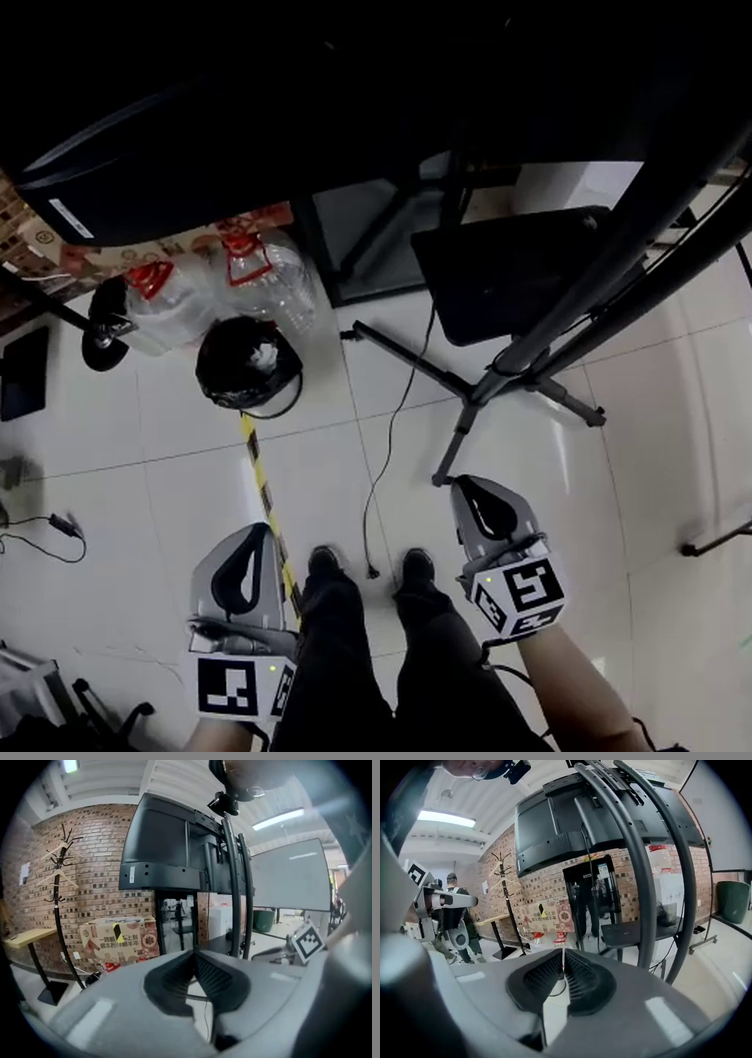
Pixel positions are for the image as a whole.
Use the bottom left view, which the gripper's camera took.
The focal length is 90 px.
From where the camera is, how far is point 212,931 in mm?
1176

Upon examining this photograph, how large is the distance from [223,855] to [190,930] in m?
0.63

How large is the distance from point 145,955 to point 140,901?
555 mm

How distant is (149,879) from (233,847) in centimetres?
46.1

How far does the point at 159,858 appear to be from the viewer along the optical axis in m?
0.31

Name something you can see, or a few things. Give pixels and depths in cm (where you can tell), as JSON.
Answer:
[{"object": "printed cardboard box", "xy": [119, 938], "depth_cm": 48.2}, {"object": "branched coat rack", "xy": [57, 894]}]

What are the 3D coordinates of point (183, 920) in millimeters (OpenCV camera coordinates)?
(-53, 102, 723)

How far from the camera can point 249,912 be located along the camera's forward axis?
557 millimetres

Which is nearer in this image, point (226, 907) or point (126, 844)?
point (126, 844)

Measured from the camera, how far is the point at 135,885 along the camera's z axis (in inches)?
10.39

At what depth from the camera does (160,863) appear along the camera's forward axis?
30.7 centimetres

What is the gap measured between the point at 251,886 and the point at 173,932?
0.68m

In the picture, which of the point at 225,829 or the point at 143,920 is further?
the point at 143,920

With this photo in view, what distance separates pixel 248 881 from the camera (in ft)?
1.76

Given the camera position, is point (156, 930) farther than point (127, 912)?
No

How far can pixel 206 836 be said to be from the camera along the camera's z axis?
0.43 meters

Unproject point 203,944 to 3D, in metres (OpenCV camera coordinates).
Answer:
(0.106, 0.278, 0.631)

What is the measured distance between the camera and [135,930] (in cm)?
54.0
